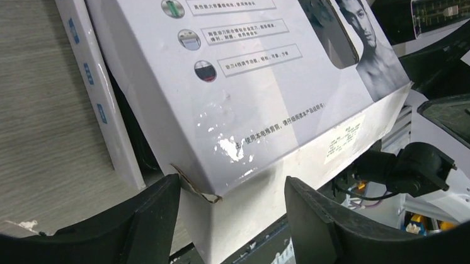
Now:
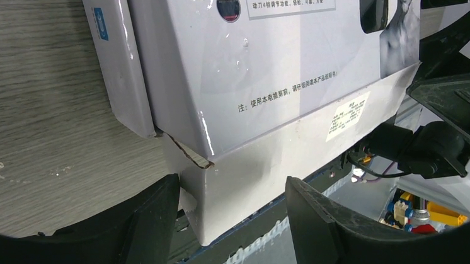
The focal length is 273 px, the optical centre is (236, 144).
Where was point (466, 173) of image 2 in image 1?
[447, 187]
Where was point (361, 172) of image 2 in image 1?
[358, 200]
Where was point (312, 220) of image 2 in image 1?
on the gripper
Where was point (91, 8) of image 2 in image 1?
[96, 103]
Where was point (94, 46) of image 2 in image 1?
[99, 127]
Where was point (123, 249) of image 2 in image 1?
on the gripper
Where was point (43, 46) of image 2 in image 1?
[64, 132]
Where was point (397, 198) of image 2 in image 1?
[408, 221]
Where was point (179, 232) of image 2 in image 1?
out of view
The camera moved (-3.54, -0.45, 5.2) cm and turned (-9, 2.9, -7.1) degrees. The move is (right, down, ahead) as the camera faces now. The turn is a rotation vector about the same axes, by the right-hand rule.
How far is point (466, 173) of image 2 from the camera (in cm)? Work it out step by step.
Same point in image 1: (447, 187)
Lens distortion: small
Without the rotation = (447, 187) rotated by (9, -2.9, 7.1) degrees = (418, 167)
Shift in x = 418 - 466 = -48 px
Pixels from centre = 418 - 236 = 182 px
Depth = (focal length * move right - pixels from centre * move ahead) / shift = (273 * (-3.54) - 182 * 5.2) / (-48) = (-966.42 - 946.4) / (-48) = -1912.82 / (-48) = 39.9 cm
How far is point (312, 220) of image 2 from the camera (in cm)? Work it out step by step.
Same point in image 1: it moves with the camera, so can't triangulate
Depth ≈ 9.5 cm
